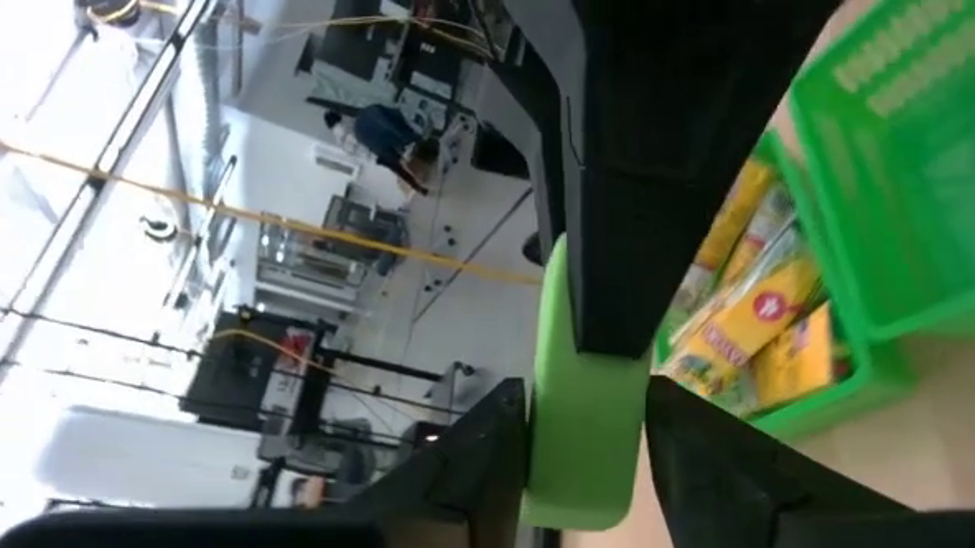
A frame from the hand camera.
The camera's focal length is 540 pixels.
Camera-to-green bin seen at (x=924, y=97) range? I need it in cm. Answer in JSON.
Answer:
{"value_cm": 26.1}
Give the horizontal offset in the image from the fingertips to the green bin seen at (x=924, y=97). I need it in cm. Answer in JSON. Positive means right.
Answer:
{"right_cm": 18.4}
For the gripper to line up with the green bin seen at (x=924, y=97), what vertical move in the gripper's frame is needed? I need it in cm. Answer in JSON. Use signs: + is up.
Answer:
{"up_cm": 6.1}
